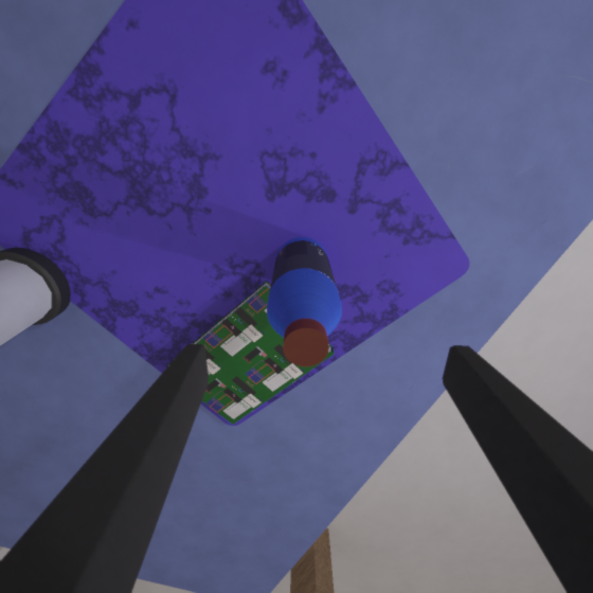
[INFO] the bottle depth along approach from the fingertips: 0.116m.
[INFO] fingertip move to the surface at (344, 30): Right: 0.031m / up: 0.157m / forward: 0.260m.
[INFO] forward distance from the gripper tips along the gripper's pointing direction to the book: 0.241m.
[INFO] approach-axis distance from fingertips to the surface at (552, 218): 0.259m.
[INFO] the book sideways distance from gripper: Left: 0.072m.
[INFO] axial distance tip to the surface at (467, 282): 0.259m.
